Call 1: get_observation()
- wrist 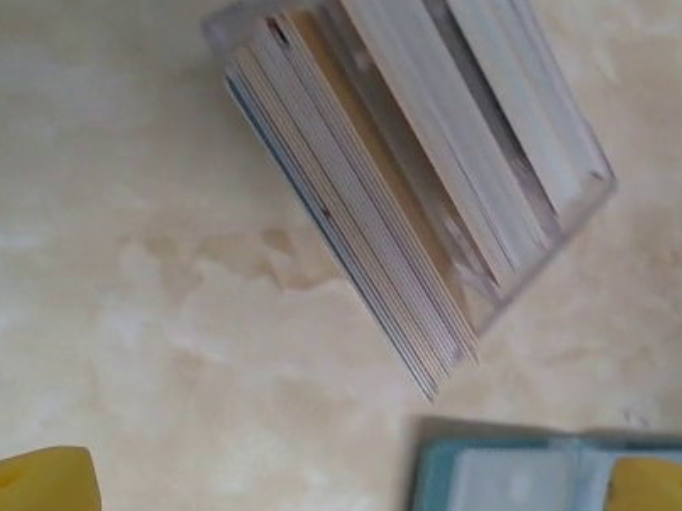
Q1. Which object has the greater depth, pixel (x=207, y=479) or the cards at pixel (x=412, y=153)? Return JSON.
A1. {"estimate": "pixel (x=207, y=479)"}

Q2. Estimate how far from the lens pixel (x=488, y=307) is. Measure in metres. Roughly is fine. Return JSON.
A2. {"estimate_m": 0.18}

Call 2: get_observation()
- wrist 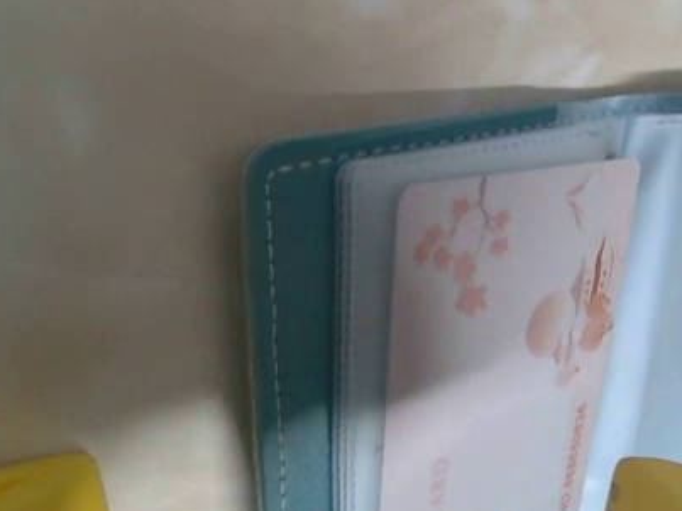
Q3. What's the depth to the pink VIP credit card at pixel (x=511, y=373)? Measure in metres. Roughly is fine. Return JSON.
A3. {"estimate_m": 0.12}

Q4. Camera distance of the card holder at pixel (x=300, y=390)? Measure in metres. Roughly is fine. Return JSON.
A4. {"estimate_m": 0.10}

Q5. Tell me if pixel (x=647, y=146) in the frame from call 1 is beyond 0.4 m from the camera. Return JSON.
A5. {"estimate": false}

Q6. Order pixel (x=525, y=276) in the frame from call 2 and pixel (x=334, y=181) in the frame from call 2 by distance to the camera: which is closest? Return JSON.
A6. {"estimate": "pixel (x=334, y=181) in the frame from call 2"}

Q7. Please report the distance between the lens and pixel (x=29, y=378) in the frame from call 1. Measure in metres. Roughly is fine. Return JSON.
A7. {"estimate_m": 0.19}

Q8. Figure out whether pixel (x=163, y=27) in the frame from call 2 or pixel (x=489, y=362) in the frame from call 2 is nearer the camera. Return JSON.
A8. {"estimate": "pixel (x=163, y=27) in the frame from call 2"}

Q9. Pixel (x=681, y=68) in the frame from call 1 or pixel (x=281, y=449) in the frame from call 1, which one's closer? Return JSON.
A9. {"estimate": "pixel (x=281, y=449) in the frame from call 1"}

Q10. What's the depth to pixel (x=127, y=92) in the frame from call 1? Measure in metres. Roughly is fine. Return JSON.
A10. {"estimate_m": 0.20}

